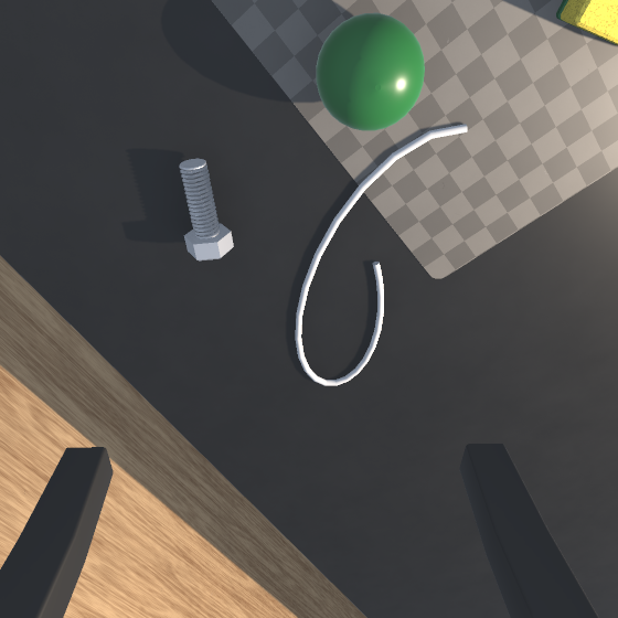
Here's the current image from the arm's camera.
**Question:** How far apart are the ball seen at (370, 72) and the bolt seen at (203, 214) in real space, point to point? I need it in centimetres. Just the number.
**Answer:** 15.7

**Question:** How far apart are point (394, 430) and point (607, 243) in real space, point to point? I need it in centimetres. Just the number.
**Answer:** 27.1

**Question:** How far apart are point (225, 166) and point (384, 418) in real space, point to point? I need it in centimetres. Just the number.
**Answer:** 30.7

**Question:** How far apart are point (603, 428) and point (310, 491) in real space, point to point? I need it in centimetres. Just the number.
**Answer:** 32.9

